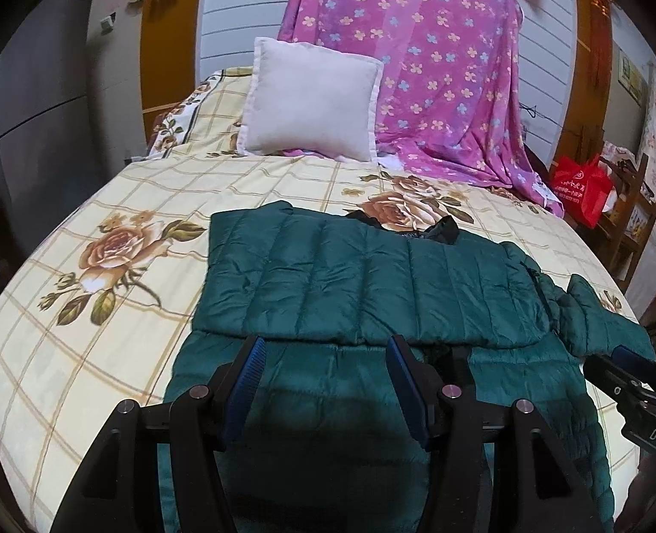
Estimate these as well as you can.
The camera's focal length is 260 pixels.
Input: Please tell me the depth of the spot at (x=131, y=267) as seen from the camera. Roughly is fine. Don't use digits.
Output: Twenty-nine centimetres
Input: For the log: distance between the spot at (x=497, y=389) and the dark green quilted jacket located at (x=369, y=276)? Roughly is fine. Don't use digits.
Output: Sixteen centimetres
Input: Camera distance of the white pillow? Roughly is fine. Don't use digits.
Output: Sixty-two centimetres
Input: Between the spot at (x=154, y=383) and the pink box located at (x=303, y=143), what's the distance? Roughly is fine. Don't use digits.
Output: Not in the image
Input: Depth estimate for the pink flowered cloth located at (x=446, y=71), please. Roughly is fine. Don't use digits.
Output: Sixty-seven centimetres
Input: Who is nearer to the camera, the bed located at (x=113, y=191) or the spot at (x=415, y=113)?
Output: The bed located at (x=113, y=191)
